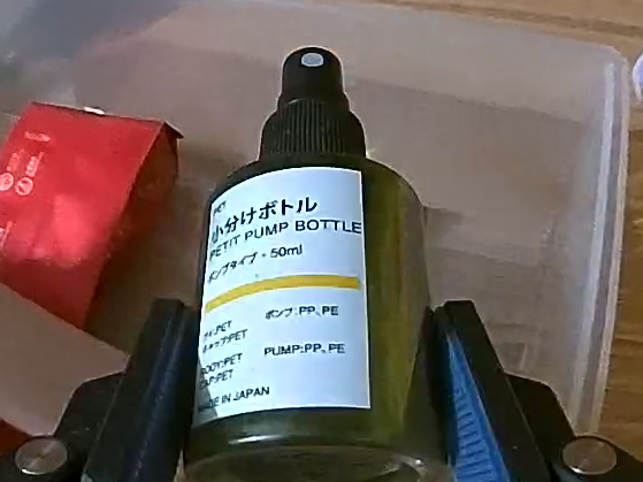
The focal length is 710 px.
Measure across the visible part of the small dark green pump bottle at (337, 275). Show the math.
Real size ≈ 3.5 cm
Endpoints: (203, 275), (426, 275)
Apparent size = 426 − 203 = 223 px
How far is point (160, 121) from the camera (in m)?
0.22
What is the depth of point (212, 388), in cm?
9.6
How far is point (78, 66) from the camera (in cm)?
24.0
